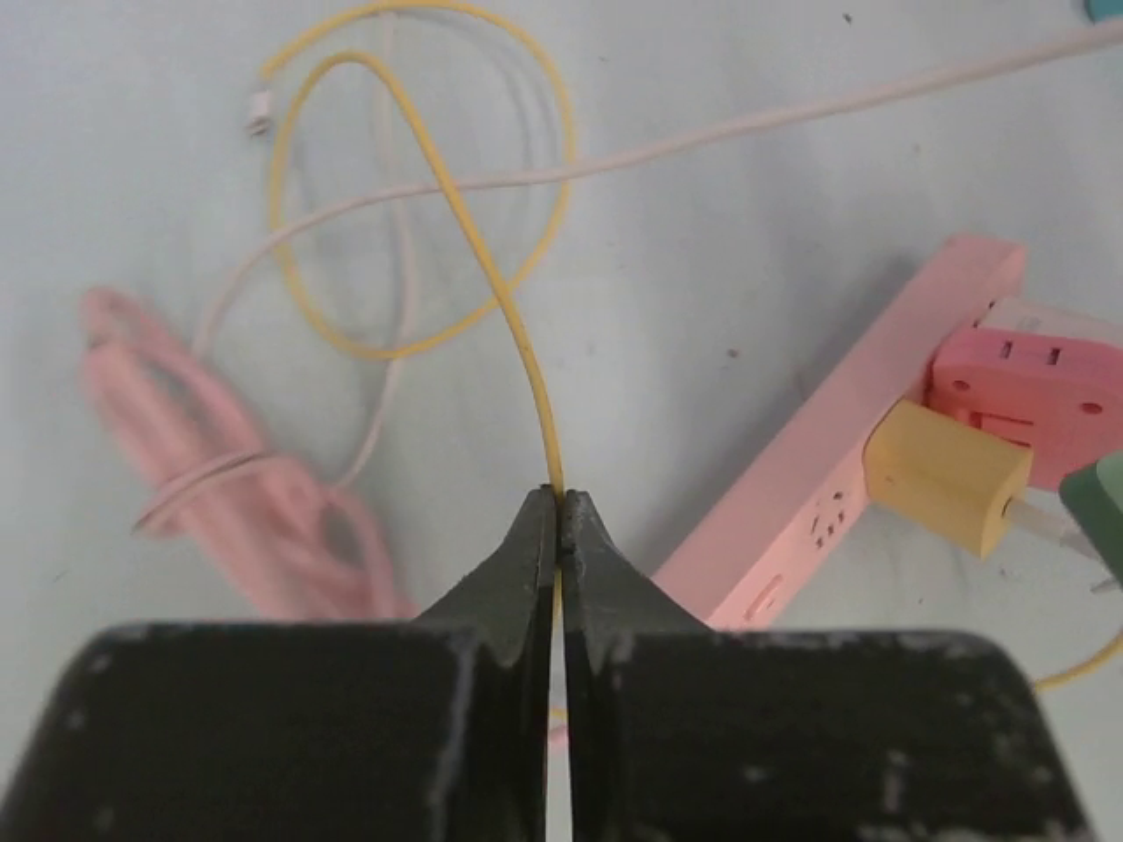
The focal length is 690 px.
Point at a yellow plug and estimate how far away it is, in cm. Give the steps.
Pixel: (941, 472)
Endpoints: (921, 523), (964, 425)
Span in the image = sqrt((964 - 921)**2 + (523 - 425)**2) = 107 px
Real span ~ 3.5 cm
Depth = focal length * real span / span in the image = 690 * 3.5 / 107 = 22.6 cm
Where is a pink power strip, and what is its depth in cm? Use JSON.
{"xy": [762, 542], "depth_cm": 22.0}
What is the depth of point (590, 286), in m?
0.275
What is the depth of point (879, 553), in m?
0.273
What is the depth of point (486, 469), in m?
0.257
